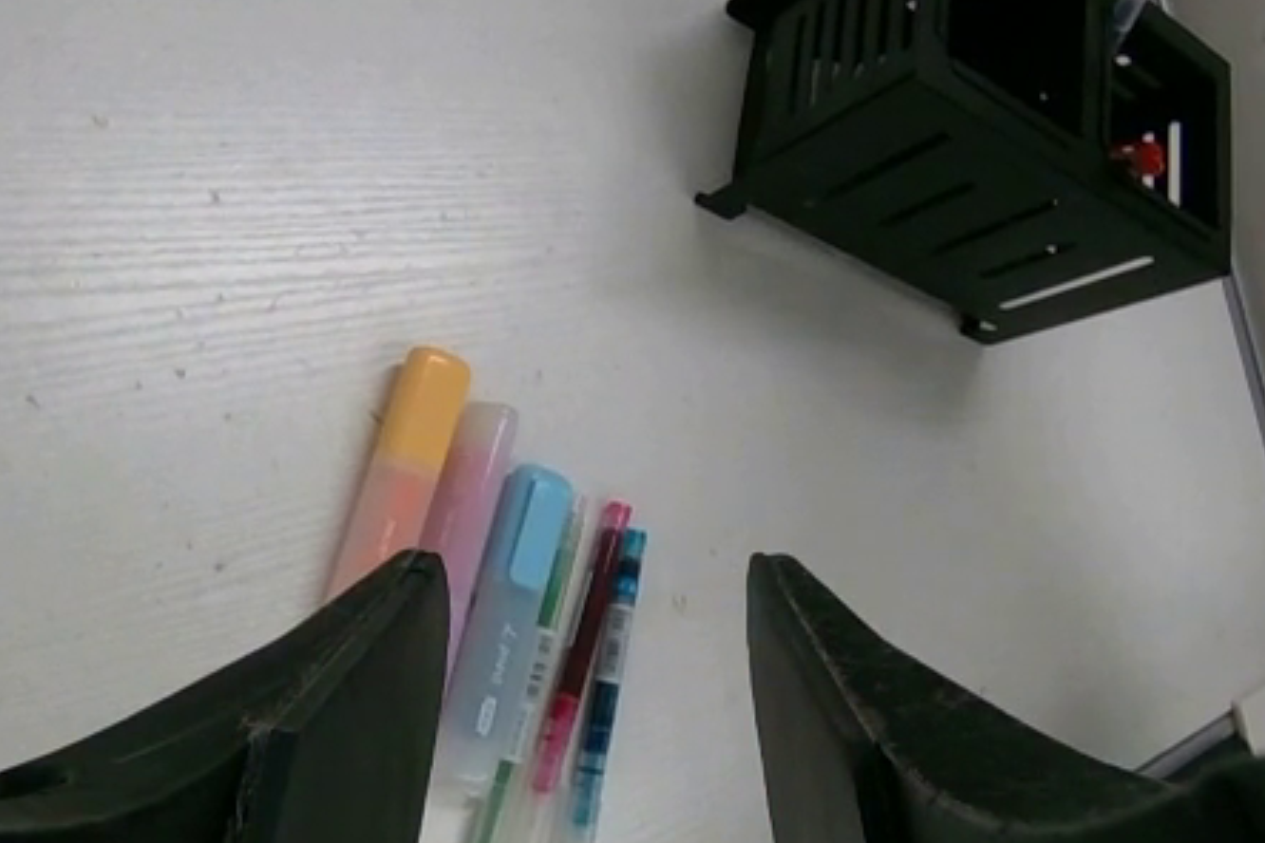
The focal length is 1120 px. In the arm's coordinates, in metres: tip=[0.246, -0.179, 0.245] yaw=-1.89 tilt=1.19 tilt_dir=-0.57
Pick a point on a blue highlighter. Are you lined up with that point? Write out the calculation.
Blue highlighter: at (488, 690)
Going straight down, the gripper lands at: (211, 650)
Offset right in the image ≈ 0.089 m
Offset up in the image ≈ -0.012 m
Image right, in the arm's axes = (cos(yaw), sin(yaw)) = (cos(-1.89), sin(-1.89)) = (-0.314, -0.949)
Image up, in the arm's axes = (-sin(yaw), cos(yaw)) = (0.949, -0.314)
Move = offset right × image right + offset up × image up = 0.089 × (-0.314, -0.949) + (-0.012) × (0.949, -0.314) = (-0.039, -0.081) m
Goal = tip + move = (0.246, -0.179) + (-0.039, -0.081) = (0.207, -0.260) m
Distance to move = √((-0.039)² + (-0.081)²) = 0.090 m
Lined up (within 0.02 m)? 0.090 ≥ 0.02, so no
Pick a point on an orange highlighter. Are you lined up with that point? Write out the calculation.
Orange highlighter: at (431, 391)
Going straight down, the gripper lands at: (211, 650)
Offset right in the image ≈ 0.062 m
Offset up in the image ≈ 0.088 m
Image right, in the arm's axes = (cos(yaw), sin(yaw)) = (cos(-1.89), sin(-1.89)) = (-0.314, -0.949)
Image up, in the arm's axes = (-sin(yaw), cos(yaw)) = (0.949, -0.314)
Move = offset right × image right + offset up × image up = 0.062 × (-0.314, -0.949) + 0.088 × (0.949, -0.314) = (0.064, -0.086) m
Goal = tip + move = (0.246, -0.179) + (0.064, -0.086) = (0.310, -0.265) m
Distance to move = √(0.064² + (-0.086)²) = 0.107 m
Lined up (within 0.02 m)? 0.107 ≥ 0.02, so no
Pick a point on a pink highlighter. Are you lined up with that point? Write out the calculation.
Pink highlighter: at (480, 451)
Going straight down, the gripper lands at: (211, 650)
Offset right in the image ≈ 0.081 m
Offset up in the image ≈ 0.070 m
Image right, in the arm's axes = (cos(yaw), sin(yaw)) = (cos(-1.89), sin(-1.89)) = (-0.314, -0.949)
Image up, in the arm's axes = (-sin(yaw), cos(yaw)) = (0.949, -0.314)
Move = offset right × image right + offset up × image up = 0.081 × (-0.314, -0.949) + 0.070 × (0.949, -0.314) = (0.041, -0.099) m
Goal = tip + move = (0.246, -0.179) + (0.041, -0.099) = (0.287, -0.278) m
Distance to move = √(0.041² + (-0.099)²) = 0.107 m
Lined up (within 0.02 m)? 0.107 ≥ 0.02, so no
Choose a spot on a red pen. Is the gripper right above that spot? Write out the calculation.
Red pen: at (562, 713)
Going straight down, the gripper lands at: (211, 650)
Offset right in the image ≈ 0.122 m
Offset up in the image ≈ -0.020 m
Image right, in the arm's axes = (cos(yaw), sin(yaw)) = (cos(-1.89), sin(-1.89)) = (-0.314, -0.949)
Image up, in the arm's axes = (-sin(yaw), cos(yaw)) = (0.949, -0.314)
Move = offset right × image right + offset up × image up = 0.122 × (-0.314, -0.949) + (-0.020) × (0.949, -0.314) = (-0.057, -0.109) m
Goal = tip + move = (0.246, -0.179) + (-0.057, -0.109) = (0.189, -0.288) m
Distance to move = √((-0.057)² + (-0.109)²) = 0.123 m
Lined up (within 0.02 m)? 0.123 ≥ 0.02, so no
